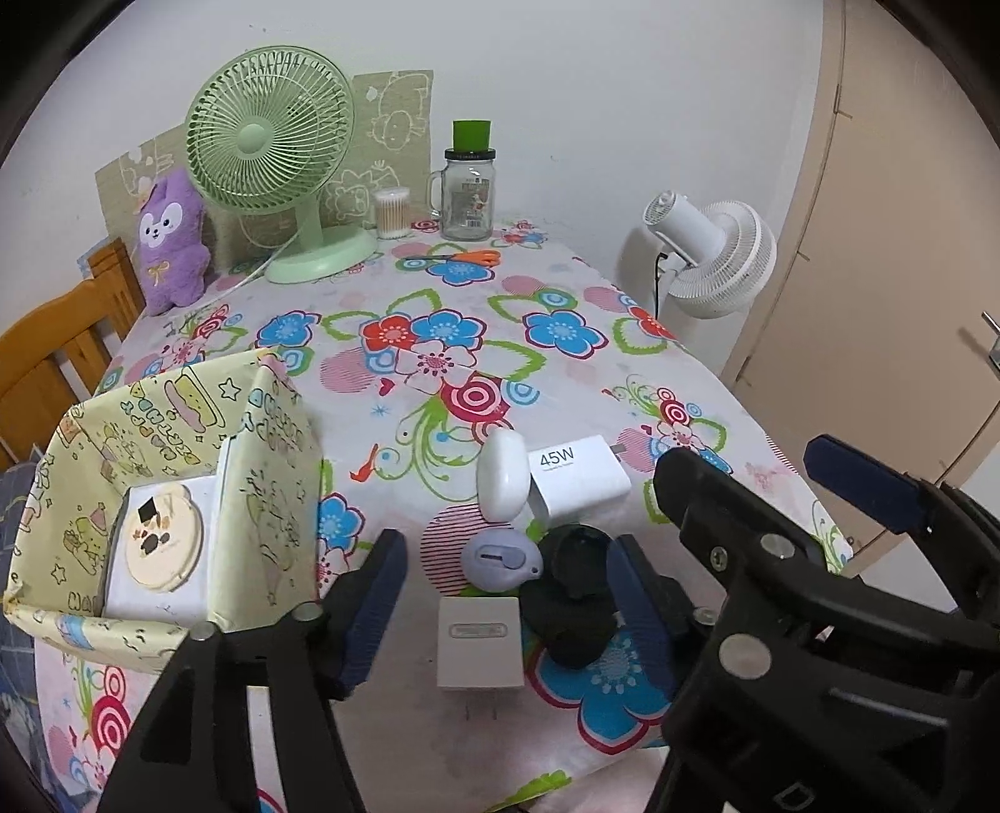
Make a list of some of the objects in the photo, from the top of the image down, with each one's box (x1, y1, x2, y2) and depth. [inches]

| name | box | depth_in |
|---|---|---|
| glass mason jar | [426, 149, 496, 241] | 18.8 |
| cotton swab container | [373, 187, 411, 240] | 19.0 |
| white fan | [644, 191, 776, 319] | 23.7 |
| orange handled scissors | [406, 250, 501, 268] | 18.5 |
| white power adapter | [528, 435, 631, 527] | 8.6 |
| black plastic object | [519, 525, 617, 669] | 7.3 |
| purple oval gadget | [461, 528, 543, 593] | 7.9 |
| white power adapter | [437, 597, 524, 689] | 6.2 |

